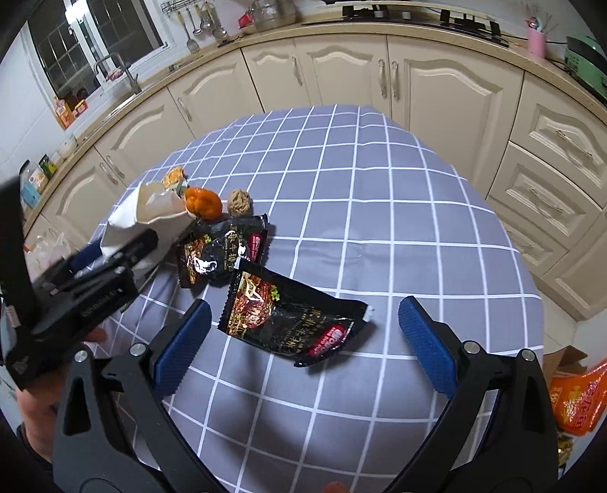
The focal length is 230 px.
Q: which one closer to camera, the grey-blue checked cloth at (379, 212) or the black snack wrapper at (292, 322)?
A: The black snack wrapper.
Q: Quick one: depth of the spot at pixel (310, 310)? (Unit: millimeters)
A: Roughly 123 millimeters.
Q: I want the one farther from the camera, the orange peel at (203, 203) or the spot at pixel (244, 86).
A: The spot at pixel (244, 86).
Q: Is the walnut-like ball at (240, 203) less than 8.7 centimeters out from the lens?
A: Nope.
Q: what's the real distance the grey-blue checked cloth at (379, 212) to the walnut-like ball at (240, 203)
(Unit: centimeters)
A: Roughly 11.6 centimeters.
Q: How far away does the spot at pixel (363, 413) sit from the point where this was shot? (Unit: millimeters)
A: Roughly 98 millimeters.
